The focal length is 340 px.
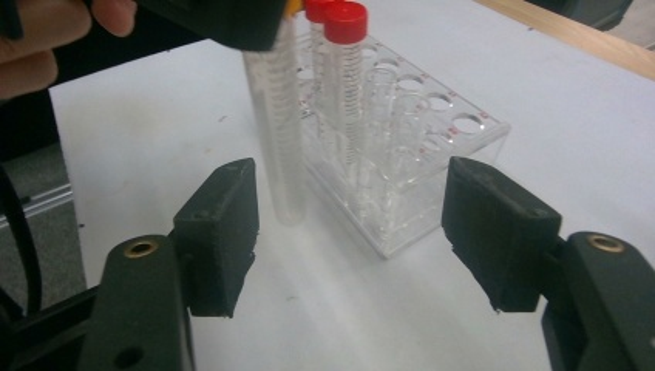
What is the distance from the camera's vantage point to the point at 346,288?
202 millimetres

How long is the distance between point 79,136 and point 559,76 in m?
0.458

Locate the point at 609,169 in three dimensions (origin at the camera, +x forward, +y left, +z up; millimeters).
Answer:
(252, -214, 13)

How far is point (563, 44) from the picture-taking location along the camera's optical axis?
0.364 m

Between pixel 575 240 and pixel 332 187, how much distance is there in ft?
0.617

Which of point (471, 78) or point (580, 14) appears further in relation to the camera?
point (580, 14)

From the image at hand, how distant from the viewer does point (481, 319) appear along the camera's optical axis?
18.8 centimetres

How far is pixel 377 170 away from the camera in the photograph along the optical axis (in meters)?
0.170

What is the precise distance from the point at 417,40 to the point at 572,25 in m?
0.222

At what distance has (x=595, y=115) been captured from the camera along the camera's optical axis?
0.291 metres

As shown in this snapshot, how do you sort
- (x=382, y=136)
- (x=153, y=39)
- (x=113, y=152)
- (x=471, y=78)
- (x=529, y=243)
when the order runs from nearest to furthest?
1. (x=529, y=243)
2. (x=382, y=136)
3. (x=113, y=152)
4. (x=471, y=78)
5. (x=153, y=39)

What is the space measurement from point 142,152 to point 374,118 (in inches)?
8.05

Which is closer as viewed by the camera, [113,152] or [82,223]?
[82,223]

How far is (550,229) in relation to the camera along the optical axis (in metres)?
0.073

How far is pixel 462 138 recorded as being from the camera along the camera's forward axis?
0.178m

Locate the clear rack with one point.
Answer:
[431,146]

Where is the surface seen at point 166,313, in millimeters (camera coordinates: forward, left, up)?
(54, 26, -21)

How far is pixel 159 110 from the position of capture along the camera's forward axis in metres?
0.317
